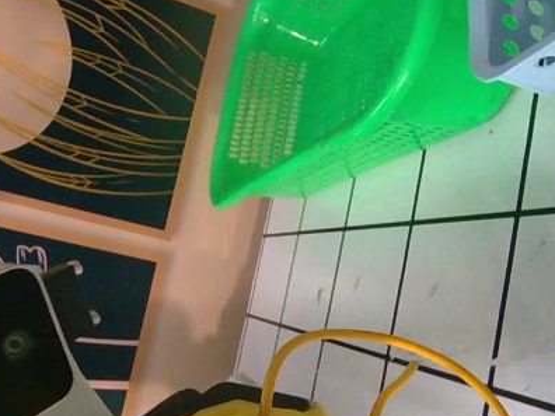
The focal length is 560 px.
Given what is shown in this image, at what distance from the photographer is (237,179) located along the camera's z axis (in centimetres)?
59.5

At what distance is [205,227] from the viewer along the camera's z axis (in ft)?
2.456

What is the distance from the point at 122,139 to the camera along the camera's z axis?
0.718 metres

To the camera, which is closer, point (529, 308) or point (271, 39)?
point (529, 308)

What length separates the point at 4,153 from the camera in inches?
26.08

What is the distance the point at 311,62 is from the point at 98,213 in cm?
32.3

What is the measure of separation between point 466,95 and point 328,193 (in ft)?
0.778

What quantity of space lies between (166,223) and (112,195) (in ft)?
0.255

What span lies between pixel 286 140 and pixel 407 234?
0.252 metres

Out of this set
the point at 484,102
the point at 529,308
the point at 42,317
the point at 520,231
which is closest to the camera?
the point at 42,317

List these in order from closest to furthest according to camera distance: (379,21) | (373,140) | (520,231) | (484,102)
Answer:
(520,231) → (484,102) → (373,140) → (379,21)

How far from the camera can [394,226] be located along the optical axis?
433 millimetres

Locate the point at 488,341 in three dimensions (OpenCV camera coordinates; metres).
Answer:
(0.120, 0.076, 0.316)

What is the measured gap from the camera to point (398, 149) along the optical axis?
1.318 ft

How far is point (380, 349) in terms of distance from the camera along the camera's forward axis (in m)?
0.407

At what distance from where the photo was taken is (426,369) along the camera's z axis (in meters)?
0.356

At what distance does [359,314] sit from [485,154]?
0.162 metres

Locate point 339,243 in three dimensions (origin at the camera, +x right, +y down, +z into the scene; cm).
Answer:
(5.6, 3.2, 50.7)

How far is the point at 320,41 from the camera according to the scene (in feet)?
2.108

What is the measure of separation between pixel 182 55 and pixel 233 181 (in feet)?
0.833

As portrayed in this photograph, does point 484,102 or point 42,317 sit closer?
point 42,317

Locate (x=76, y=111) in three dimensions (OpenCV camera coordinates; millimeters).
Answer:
(-256, -123, 699)

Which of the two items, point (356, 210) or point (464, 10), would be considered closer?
point (464, 10)
